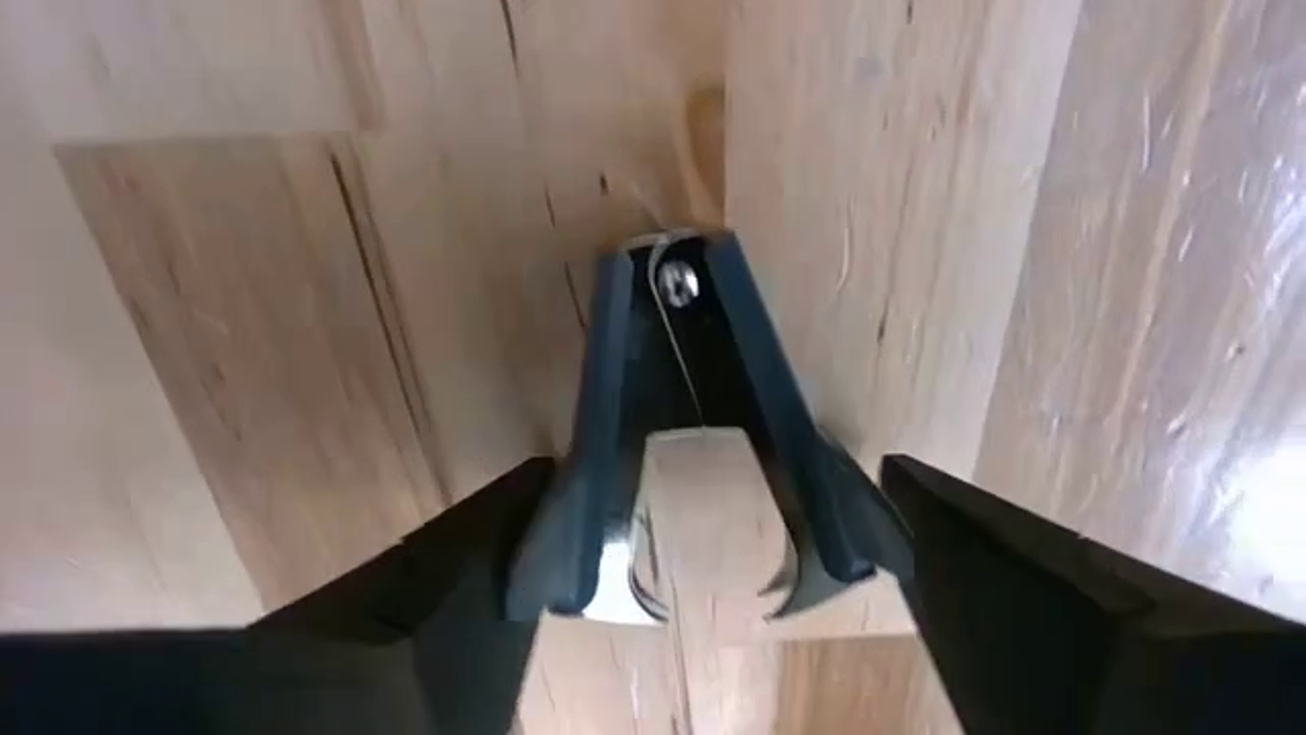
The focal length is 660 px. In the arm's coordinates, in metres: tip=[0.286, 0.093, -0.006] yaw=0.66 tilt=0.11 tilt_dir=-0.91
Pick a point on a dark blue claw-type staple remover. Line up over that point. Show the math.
Dark blue claw-type staple remover: at (666, 372)
Spot straight below the gripper: (725, 479)
Gap right in the image ≈ -0.010 m
Gap up in the image ≈ 0.027 m
Image right, in the arm's axes = (cos(yaw), sin(yaw)) = (cos(0.66), sin(0.66)) = (0.790, 0.613)
Image up, in the arm's axes = (-sin(yaw), cos(yaw)) = (-0.613, 0.790)
Move = gap right * image right + gap up * image up = -0.010 * (0.790, 0.613) + 0.027 * (-0.613, 0.790) = (-0.024, 0.015) m
Goal = tip + move = (0.286, 0.093) + (-0.024, 0.015) = (0.262, 0.108) m
Length of the move = sqrt((-0.024)^2 + 0.015^2) = 0.028 m
Lined up already (within 0.02 m)? 0.028 >= 0.02, so no
